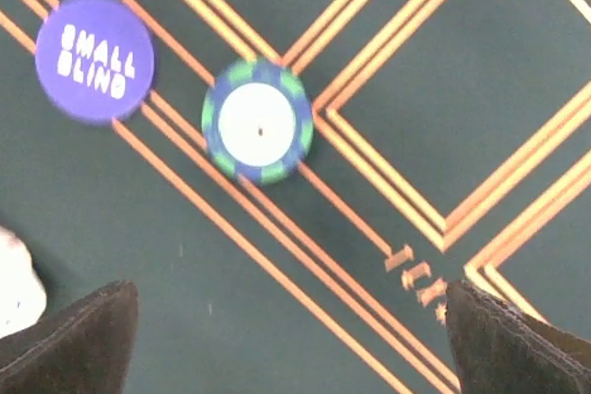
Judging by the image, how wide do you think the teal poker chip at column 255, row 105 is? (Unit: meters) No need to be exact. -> 0.04 meters
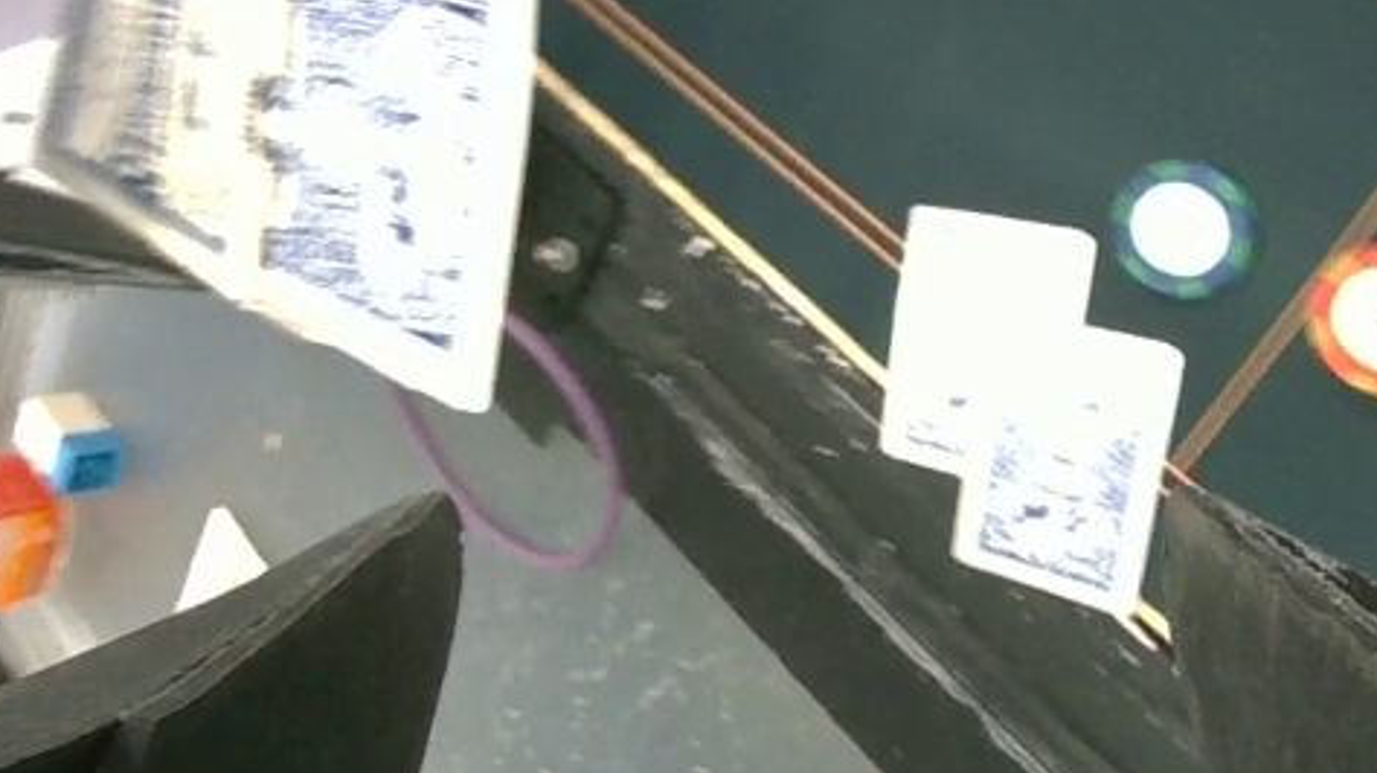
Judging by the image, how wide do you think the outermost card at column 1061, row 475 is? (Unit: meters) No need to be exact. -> 0.06 meters
